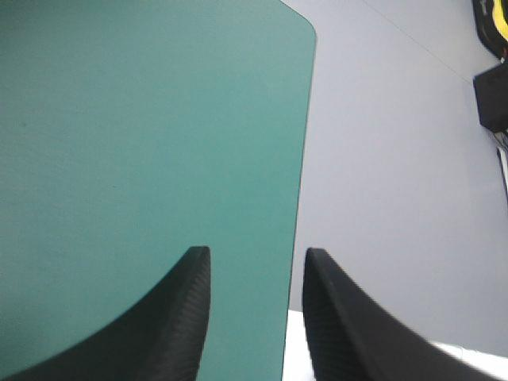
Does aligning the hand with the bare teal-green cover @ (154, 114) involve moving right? No.
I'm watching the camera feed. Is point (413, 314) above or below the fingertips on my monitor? Below.
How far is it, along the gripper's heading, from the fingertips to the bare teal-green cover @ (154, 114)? About 34.6 centimeters.
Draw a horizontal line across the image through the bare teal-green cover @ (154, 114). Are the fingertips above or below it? Below.
